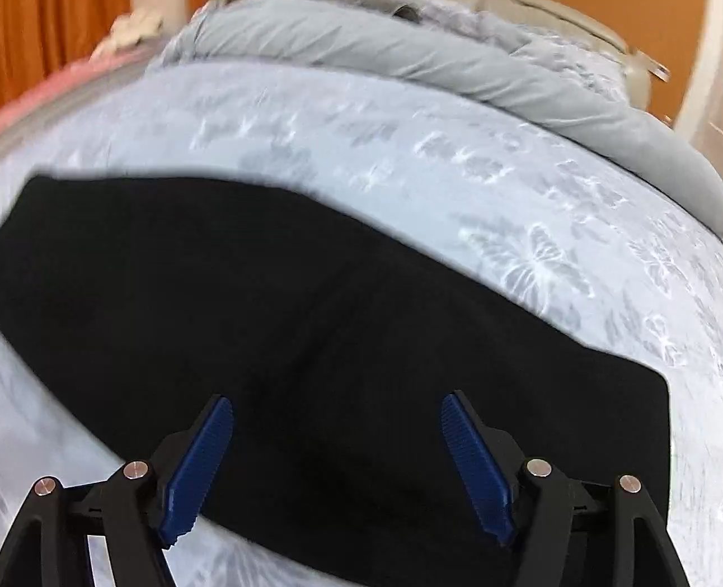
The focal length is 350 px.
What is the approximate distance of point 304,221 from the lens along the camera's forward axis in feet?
0.858

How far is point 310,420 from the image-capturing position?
0.166m

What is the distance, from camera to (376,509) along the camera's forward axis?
141 millimetres

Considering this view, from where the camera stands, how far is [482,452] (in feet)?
0.263

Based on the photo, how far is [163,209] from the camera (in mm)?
254

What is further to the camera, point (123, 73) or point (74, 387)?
point (123, 73)

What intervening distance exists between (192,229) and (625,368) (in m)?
0.363

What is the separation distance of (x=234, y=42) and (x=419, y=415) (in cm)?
107.3

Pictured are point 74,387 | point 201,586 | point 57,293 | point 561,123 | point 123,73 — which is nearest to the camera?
point 201,586

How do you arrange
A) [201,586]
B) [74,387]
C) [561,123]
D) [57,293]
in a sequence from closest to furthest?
[201,586]
[74,387]
[57,293]
[561,123]

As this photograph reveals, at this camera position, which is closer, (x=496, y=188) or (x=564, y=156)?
(x=496, y=188)

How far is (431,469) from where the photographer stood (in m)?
0.157

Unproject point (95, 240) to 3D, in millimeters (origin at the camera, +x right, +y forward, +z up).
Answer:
(-222, 228, 48)

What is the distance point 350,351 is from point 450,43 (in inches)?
34.05

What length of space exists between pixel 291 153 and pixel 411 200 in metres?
0.155

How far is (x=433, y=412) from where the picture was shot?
0.583 feet

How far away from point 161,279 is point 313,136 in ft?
0.962

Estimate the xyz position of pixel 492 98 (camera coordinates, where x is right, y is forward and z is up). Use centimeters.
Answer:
(30.9, 67.2, 45.3)

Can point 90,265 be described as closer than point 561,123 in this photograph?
Yes

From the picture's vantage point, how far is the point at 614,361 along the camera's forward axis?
0.221m

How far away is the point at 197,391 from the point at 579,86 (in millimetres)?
972

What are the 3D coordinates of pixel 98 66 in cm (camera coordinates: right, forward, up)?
(-136.6, 114.6, 125.8)

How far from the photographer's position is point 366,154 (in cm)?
39.4
